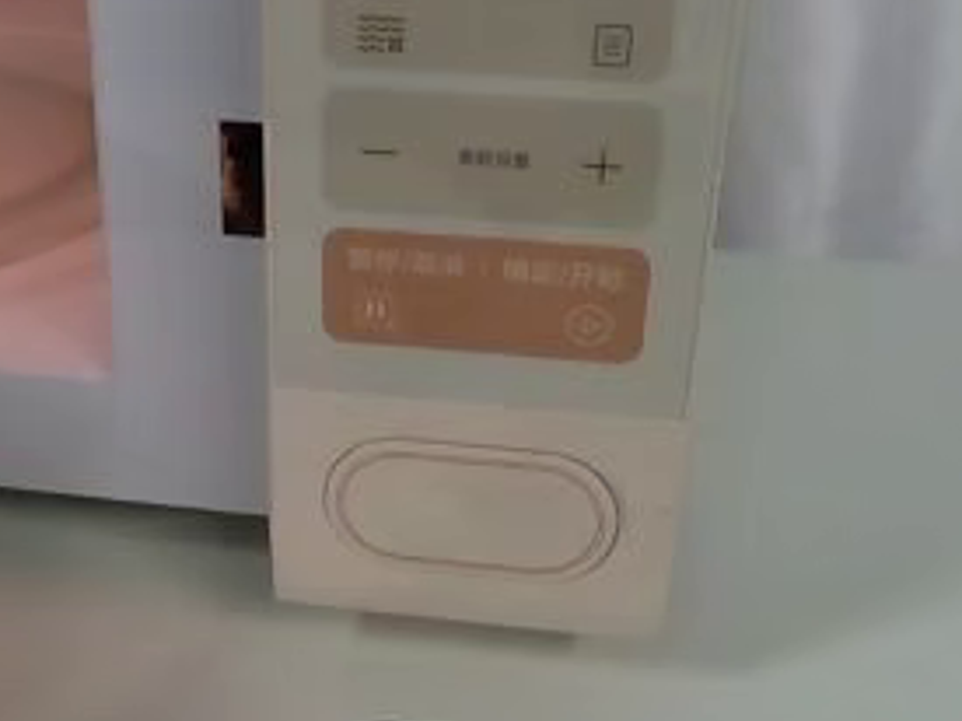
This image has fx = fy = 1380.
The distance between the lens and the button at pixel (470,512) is 27.0 centimeters.
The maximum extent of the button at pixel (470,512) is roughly 5.7 centimeters.
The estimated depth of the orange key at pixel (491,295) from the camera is 24.9 centimeters.
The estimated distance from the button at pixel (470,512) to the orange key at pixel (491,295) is 4.8 centimeters.
